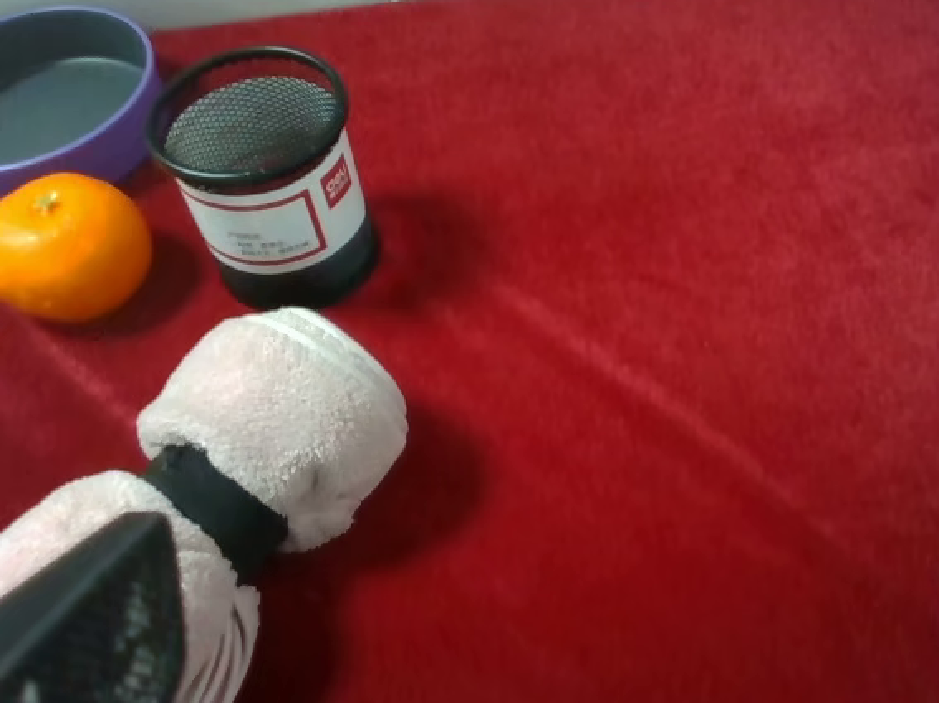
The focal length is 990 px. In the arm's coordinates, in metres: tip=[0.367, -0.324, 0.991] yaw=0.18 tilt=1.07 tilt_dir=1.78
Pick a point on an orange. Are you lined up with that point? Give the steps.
Orange: at (75, 237)
Where the gripper would land if lowered vertically: below the picture
Offset right in the picture ~ -0.226 m
Offset up in the picture ~ 0.272 m
Picture right, in the arm's axes = (cos(yaw), sin(yaw)) = (cos(0.18), sin(0.18)) = (0.984, 0.179)
Picture up, in the arm's axes = (-sin(yaw), cos(yaw)) = (-0.179, 0.984)
Move = offset right * picture right + offset up * picture up = -0.226 * (0.984, 0.179) + 0.272 * (-0.179, 0.984) = (-0.271, 0.227) m
Goal = tip + move = (0.367, -0.324) + (-0.271, 0.227) = (0.096, -0.097) m
Length of the move = sqrt((-0.271)**2 + 0.227**2) = 0.354 m
Lined up (within 0.02 m)? 0.354 >= 0.02, so no
